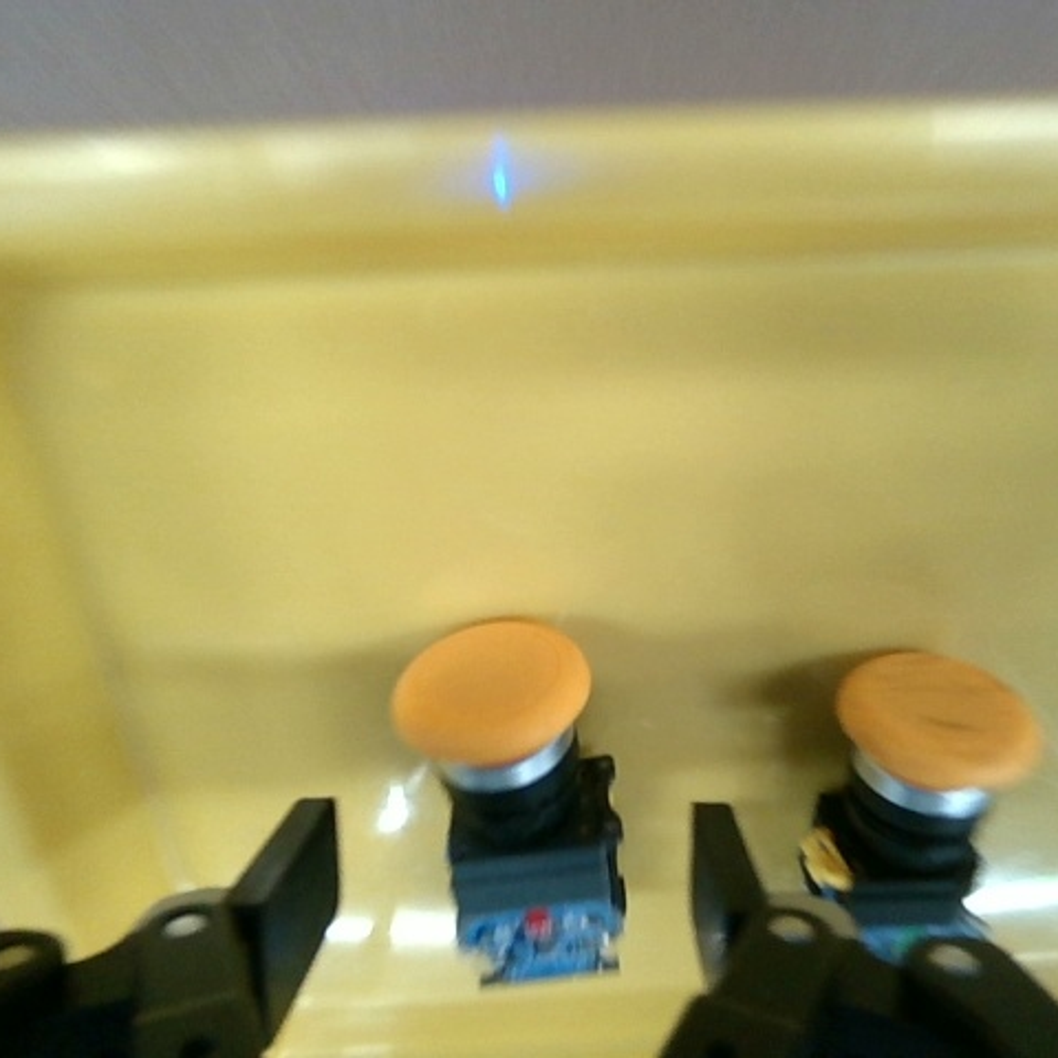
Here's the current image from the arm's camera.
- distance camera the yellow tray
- 0.166 metres
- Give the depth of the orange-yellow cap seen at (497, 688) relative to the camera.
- 0.168 metres
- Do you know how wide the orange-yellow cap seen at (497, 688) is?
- 0.039 metres
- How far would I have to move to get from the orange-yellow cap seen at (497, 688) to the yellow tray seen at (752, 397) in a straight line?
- 0.076 metres
